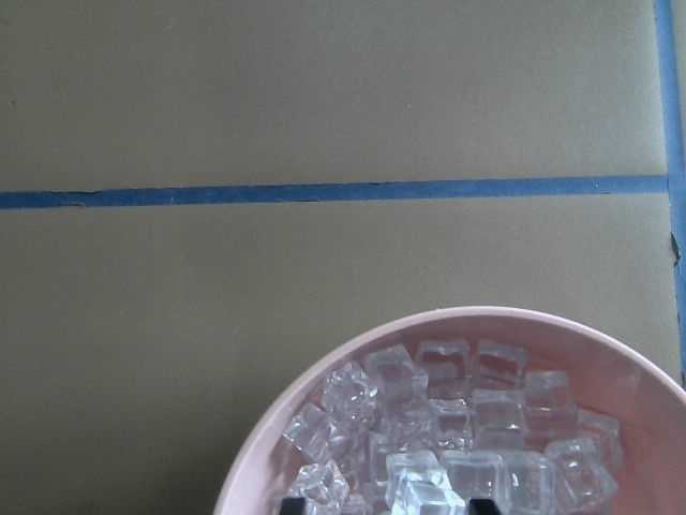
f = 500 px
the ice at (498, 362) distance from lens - 22.6 centimetres
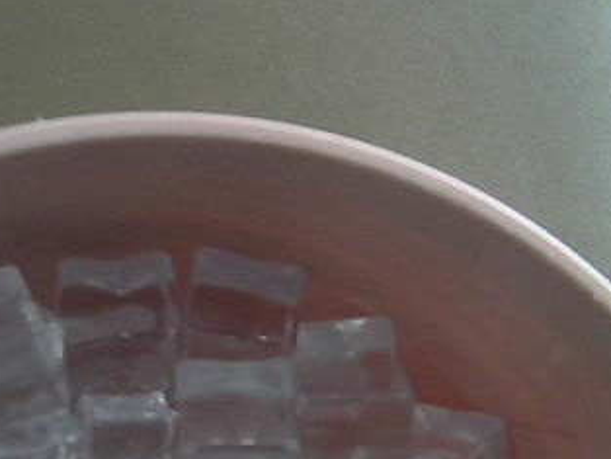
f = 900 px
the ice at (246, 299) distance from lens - 18.0 centimetres
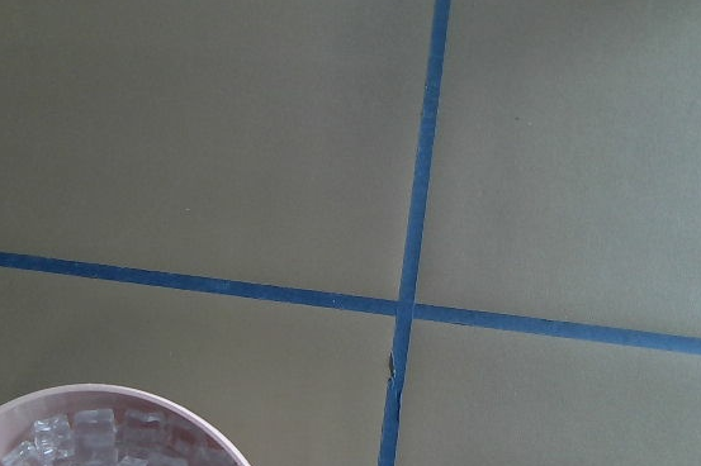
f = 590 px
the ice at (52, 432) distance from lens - 33.3 centimetres
